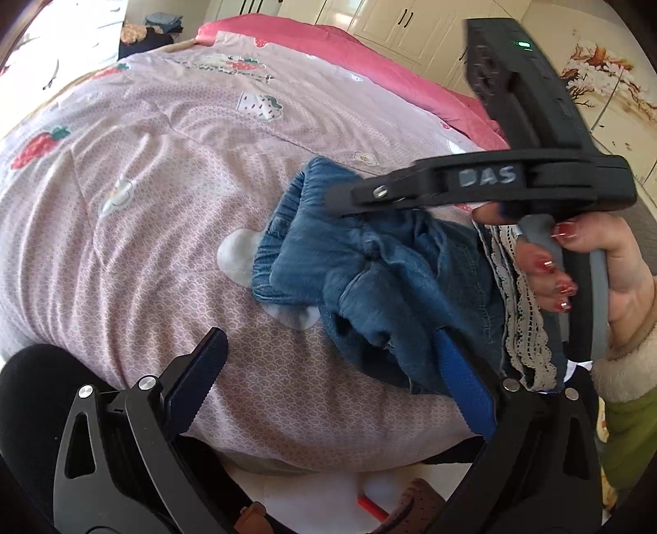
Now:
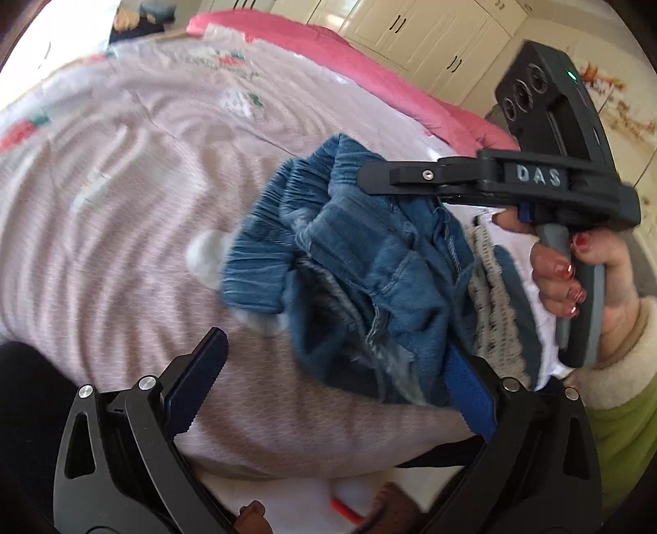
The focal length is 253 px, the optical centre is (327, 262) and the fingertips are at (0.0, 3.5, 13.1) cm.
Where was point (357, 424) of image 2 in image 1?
[387, 415]
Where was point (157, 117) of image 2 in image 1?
[177, 124]
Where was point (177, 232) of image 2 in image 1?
[206, 232]
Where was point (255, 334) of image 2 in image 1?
[286, 328]
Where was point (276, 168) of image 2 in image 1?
[299, 168]
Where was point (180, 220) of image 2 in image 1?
[209, 221]
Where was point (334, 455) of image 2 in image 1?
[365, 447]
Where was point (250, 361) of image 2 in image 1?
[281, 355]
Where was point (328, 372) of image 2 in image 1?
[361, 362]
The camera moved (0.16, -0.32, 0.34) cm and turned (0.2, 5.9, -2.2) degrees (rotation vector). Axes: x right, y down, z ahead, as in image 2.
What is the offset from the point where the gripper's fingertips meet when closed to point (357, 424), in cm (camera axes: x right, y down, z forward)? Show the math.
Match in image 1: (387, 415)
Lens distortion: too large to triangulate
Depth by eye ≈ 13.1 cm
Right of the camera ≈ 1.8 cm
Down from the camera ≈ 9.9 cm
From the fingertips = (right, down, depth) - fingertips = (1.8, 9.9, 13.1) - (0.0, 3.5, 13.1) = (1.8, 6.4, 0.0) cm
Is that point where the fingertips would close? no
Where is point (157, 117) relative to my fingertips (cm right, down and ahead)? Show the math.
Match in image 1: (177, 124)
Lens distortion: too large to triangulate
Depth by eye ≈ 17.6 cm
Right of the camera ≈ -16.8 cm
Down from the camera ≈ -14.2 cm
From the fingertips = (right, down, depth) - fingertips = (-16.8, -14.2, 17.6) - (0.0, 3.5, 13.1) = (-16.8, -17.7, 4.5) cm
Is that point where the fingertips would close? no
